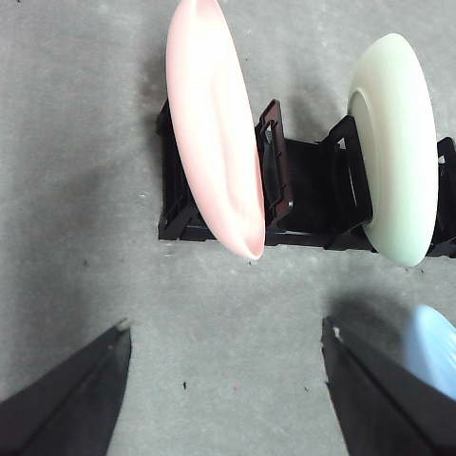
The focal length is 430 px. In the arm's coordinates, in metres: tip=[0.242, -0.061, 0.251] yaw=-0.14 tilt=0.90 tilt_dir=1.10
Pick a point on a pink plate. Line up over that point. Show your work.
Pink plate: pixel (212, 123)
Going straight down, the gripper lands at: (109, 405)
Offset right in the picture ≈ 0.016 m
Offset up in the picture ≈ 0.133 m
Picture right, in the arm's axes = (cos(yaw), sin(yaw)) = (cos(-0.14), sin(-0.14)) = (0.990, -0.140)
Picture up, in the arm's axes = (-sin(yaw), cos(yaw)) = (0.140, 0.990)
Move = offset right · picture right + offset up · picture up = 0.016 · (0.990, -0.140) + 0.133 · (0.140, 0.990) = (0.034, 0.129) m
Goal = tip + move = (0.242, -0.061) + (0.034, 0.129) = (0.276, 0.068) m
Length of the move = √(0.034² + 0.129²) = 0.133 m
Already lined up (within 0.02 m)? 0.133 ≥ 0.02, so no
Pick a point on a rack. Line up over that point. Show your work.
Rack: pixel (316, 199)
Going straight down, the gripper lands at: (109, 405)
Offset right in the picture ≈ 0.180 m
Offset up in the picture ≈ 0.198 m
Picture right, in the arm's axes = (cos(yaw), sin(yaw)) = (cos(-0.14), sin(-0.14)) = (0.990, -0.140)
Picture up, in the arm's axes = (-sin(yaw), cos(yaw)) = (0.140, 0.990)
Move = offset right · picture right + offset up · picture up = 0.180 · (0.990, -0.140) + 0.198 · (0.140, 0.990) = (0.206, 0.171) m
Goal = tip + move = (0.242, -0.061) + (0.206, 0.171) = (0.448, 0.110) m
Length of the move = √(0.206² + 0.171²) = 0.268 m
Already lined up (within 0.02 m)? 0.268 ≥ 0.02, so no
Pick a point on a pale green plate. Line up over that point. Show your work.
Pale green plate: pixel (396, 143)
Going straight down, the gripper lands at: (109, 405)
Offset right in the picture ≈ 0.153 m
Offset up in the picture ≈ 0.161 m
Picture right, in the arm's axes = (cos(yaw), sin(yaw)) = (cos(-0.14), sin(-0.14)) = (0.990, -0.140)
Picture up, in the arm's axes = (-sin(yaw), cos(yaw)) = (0.140, 0.990)
Move = offset right · picture right + offset up · picture up = 0.153 · (0.990, -0.140) + 0.161 · (0.140, 0.990) = (0.174, 0.138) m
Goal = tip + move = (0.242, -0.061) + (0.174, 0.138) = (0.416, 0.077) m
Length of the move = √(0.174² + 0.138²) = 0.222 m
Already lined up (within 0.02 m)? 0.222 ≥ 0.02, so no
